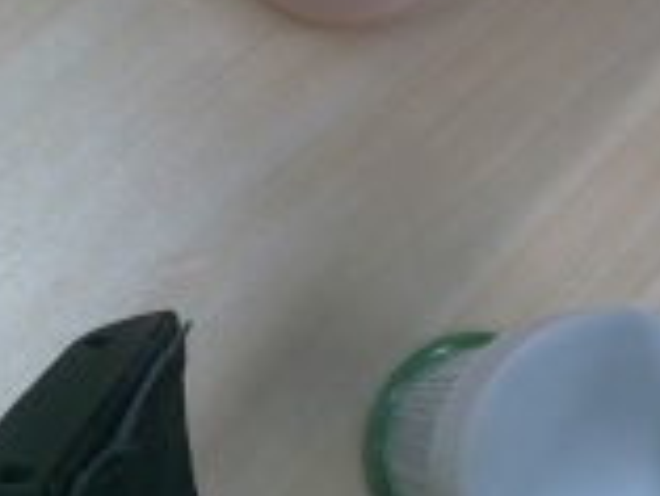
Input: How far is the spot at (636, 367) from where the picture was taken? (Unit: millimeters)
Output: approx. 104 mm
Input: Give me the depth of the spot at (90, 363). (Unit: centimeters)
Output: approx. 8.9 cm
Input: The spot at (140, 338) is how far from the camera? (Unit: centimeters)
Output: approx. 9.4 cm
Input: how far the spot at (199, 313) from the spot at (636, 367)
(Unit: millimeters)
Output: approx. 73 mm
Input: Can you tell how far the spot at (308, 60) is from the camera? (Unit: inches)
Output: approx. 6.3 in
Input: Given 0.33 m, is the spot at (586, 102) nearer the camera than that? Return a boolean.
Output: true
